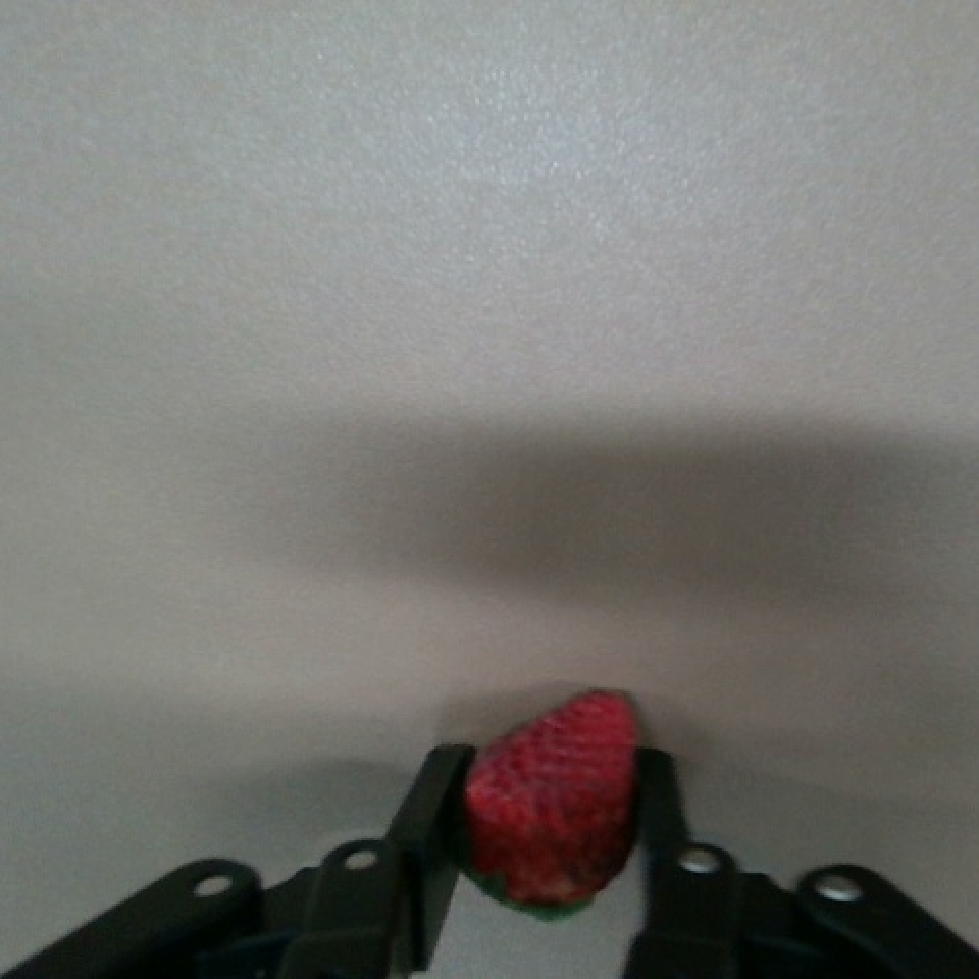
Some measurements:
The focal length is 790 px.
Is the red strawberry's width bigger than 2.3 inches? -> no
